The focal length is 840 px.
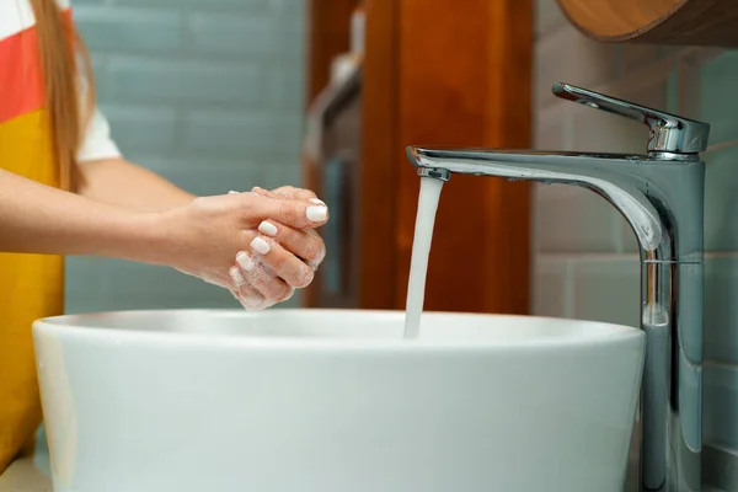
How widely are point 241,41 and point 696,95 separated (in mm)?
1172

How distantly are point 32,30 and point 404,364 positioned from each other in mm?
535

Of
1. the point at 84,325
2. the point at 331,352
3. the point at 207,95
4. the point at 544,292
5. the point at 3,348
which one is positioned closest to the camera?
the point at 331,352

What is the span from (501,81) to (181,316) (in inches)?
19.8

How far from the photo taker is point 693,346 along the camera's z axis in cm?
50

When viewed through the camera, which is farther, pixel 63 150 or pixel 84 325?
pixel 63 150

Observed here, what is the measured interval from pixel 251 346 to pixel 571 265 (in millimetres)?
515

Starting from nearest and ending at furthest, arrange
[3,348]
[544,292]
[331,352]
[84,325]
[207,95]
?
[331,352]
[84,325]
[3,348]
[544,292]
[207,95]

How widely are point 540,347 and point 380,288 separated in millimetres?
717

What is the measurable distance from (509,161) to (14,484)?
388 mm

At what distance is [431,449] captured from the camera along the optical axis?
0.39 metres

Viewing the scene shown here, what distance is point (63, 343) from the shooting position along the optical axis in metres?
0.43

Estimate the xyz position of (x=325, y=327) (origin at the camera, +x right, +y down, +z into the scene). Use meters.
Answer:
(-0.04, 0.07, 0.67)

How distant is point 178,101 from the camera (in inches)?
63.1

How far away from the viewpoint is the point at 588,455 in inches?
16.7

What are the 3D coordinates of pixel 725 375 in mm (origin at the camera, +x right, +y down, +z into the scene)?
(243, 89, 574)

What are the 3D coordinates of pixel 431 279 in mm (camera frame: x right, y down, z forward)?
(74, 40, 1004)

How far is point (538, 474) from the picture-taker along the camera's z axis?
0.41 metres

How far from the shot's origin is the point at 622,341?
0.43 meters

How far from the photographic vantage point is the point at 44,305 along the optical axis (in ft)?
2.22

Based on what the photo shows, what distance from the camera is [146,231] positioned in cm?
51

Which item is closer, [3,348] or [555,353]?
[555,353]
